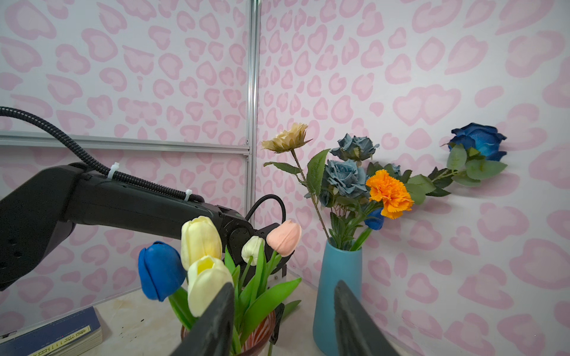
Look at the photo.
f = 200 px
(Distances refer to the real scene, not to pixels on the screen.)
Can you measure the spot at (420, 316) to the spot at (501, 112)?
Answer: A string stretched from the spot at (420, 316) to the spot at (501, 112) would measure 413mm.
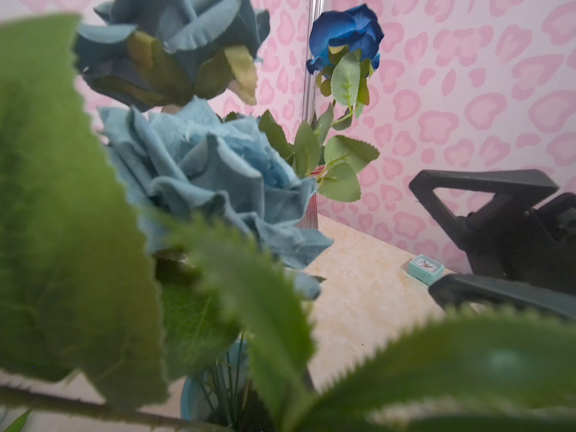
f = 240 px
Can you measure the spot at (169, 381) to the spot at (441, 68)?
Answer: A string stretched from the spot at (169, 381) to the spot at (441, 68) would measure 744mm.
